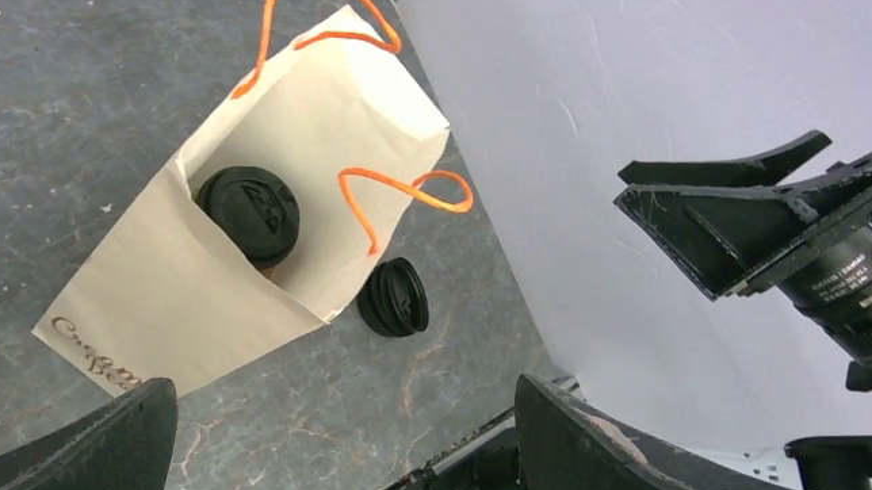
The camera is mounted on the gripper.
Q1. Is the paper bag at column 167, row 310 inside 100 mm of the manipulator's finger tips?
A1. nope

